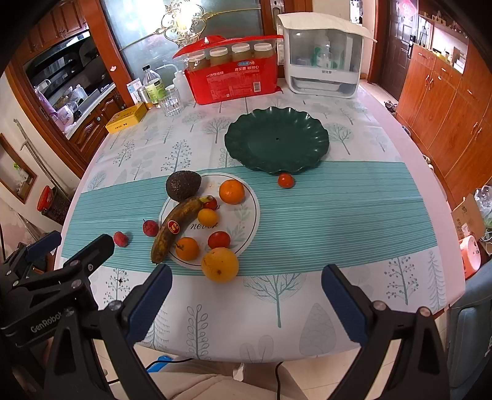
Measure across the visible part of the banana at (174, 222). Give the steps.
Real size ≈ 3.7 cm
Edge pixels: (167, 216), (183, 229)
Size in the image = √((183 - 167)² + (229 - 216)²) = 21 px
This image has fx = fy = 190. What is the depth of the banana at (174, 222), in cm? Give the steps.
Depth = focal length · real size / size in the image = 190 · 3.7 / 21 = 33.5 cm
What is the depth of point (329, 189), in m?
0.34
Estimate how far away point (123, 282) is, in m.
0.30
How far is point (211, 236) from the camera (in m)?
0.30
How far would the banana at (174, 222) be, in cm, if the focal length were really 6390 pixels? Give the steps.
Depth = focal length · real size / size in the image = 6390 · 3.7 / 21 = 1125.9 cm
